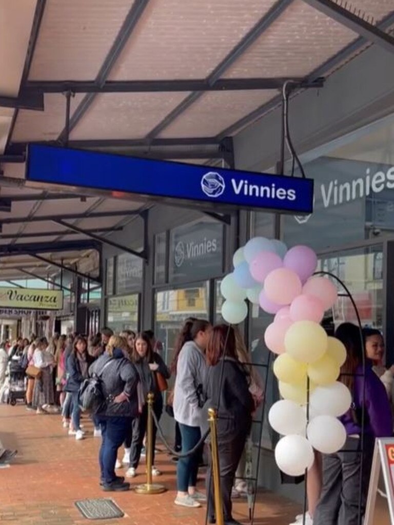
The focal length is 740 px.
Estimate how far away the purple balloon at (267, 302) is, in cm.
508.2
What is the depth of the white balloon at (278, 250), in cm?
542.6
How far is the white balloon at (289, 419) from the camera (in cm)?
473.4
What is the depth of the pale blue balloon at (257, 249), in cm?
533.2
